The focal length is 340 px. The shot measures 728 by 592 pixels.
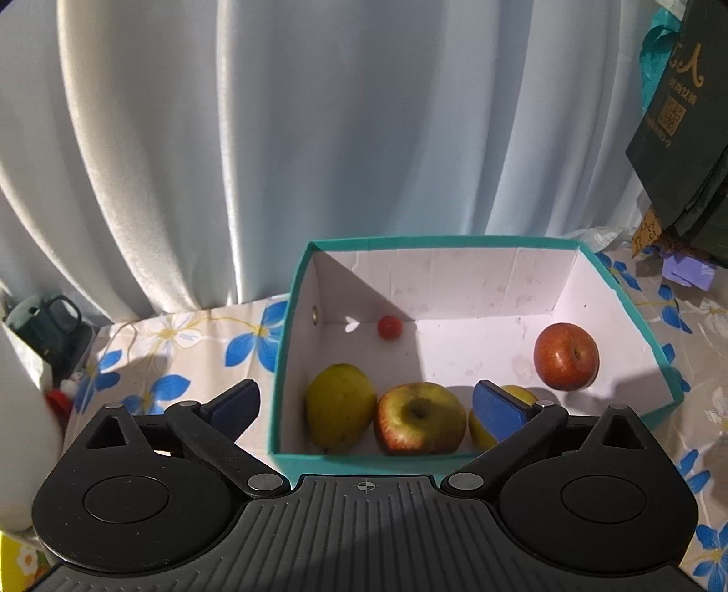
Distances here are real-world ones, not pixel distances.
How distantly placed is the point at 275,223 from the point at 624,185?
0.575m

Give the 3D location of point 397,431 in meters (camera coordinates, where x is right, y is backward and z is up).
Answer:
(0.023, -0.223, -0.090)

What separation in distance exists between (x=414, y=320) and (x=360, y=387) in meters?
0.140

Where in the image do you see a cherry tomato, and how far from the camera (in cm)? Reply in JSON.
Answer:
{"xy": [389, 327], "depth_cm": 35.9}

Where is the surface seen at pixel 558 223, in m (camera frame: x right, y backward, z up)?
(0.308, -0.469, 0.122)

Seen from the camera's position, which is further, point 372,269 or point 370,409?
point 372,269

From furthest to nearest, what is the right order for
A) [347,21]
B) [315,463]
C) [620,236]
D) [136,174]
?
[620,236] → [136,174] → [347,21] → [315,463]

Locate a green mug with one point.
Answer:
(41, 323)

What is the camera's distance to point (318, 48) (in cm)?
24.3

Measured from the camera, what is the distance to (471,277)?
33.9 centimetres

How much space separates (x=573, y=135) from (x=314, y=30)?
35.1cm

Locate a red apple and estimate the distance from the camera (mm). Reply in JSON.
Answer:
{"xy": [567, 355], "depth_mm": 269}

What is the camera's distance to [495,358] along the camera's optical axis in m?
0.332

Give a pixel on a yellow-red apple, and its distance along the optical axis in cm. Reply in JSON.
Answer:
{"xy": [420, 418], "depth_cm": 22.7}

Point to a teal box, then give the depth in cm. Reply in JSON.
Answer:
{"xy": [436, 241], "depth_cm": 31.0}

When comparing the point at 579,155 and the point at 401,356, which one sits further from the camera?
the point at 579,155

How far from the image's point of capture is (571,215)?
46.4 centimetres

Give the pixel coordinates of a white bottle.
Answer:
(22,432)

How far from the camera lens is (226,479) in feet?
0.205

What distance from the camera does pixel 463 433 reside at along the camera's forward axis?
0.763ft

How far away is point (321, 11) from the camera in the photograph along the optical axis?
0.717 feet

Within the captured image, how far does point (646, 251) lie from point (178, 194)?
0.749 metres

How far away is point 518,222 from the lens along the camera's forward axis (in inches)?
17.84
